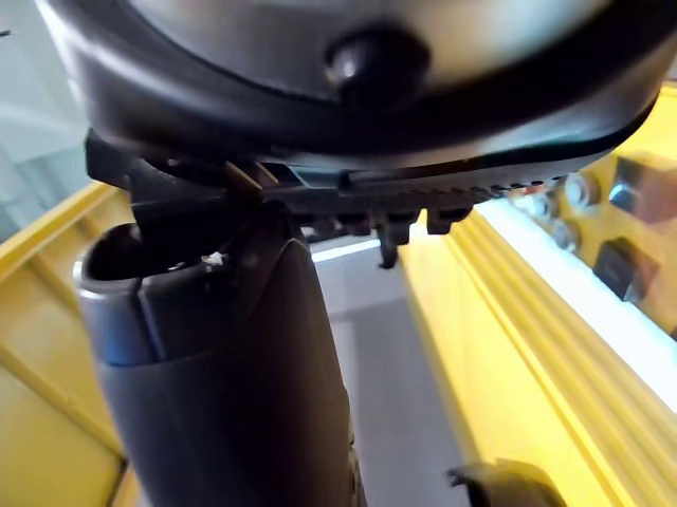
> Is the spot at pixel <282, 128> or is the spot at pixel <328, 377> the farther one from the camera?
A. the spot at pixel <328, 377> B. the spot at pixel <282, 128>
A. the spot at pixel <328, 377>
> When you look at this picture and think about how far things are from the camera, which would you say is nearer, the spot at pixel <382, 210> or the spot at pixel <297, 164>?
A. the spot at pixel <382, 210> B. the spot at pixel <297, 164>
B. the spot at pixel <297, 164>
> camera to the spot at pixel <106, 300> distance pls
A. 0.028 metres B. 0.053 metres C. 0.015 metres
B. 0.053 metres
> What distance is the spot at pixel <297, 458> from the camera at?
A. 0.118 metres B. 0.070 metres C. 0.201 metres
B. 0.070 metres
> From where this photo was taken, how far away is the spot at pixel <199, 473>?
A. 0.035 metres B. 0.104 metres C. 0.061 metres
C. 0.061 metres
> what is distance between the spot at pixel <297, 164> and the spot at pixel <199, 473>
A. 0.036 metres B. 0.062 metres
B. 0.062 metres
